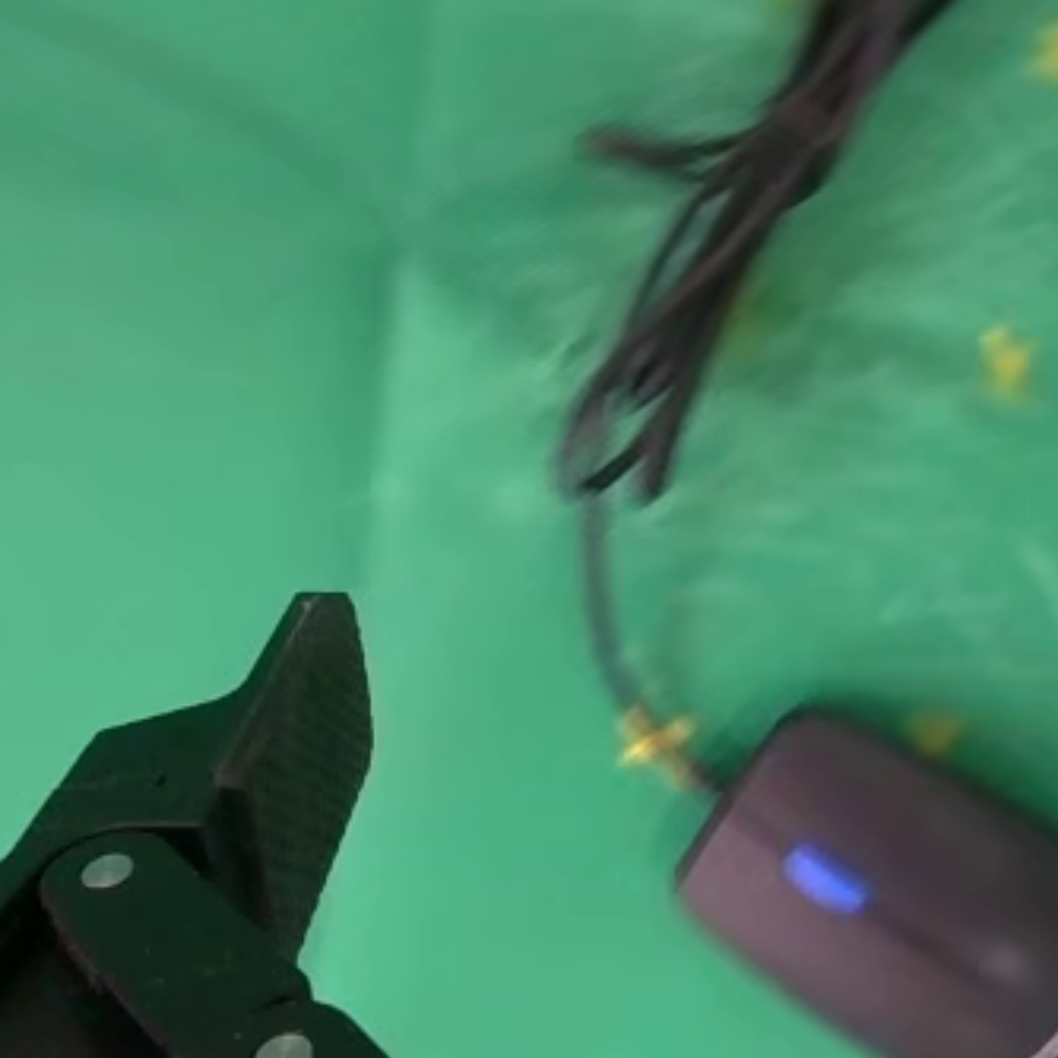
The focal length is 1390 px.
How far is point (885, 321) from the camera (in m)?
0.27
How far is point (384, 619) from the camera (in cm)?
27.4
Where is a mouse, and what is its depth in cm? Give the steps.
Position in the image: (948, 926)
Edge pixels: (855, 1037), (1000, 796)
Span in pixels = sqrt((1000 - 855)**2 + (1037 - 796)**2) = 281 px
Real span ~ 6.1 cm
Depth = focal length * real span / span in pixels = 1390 * 6.1 / 281 = 30.2 cm
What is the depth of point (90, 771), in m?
0.11
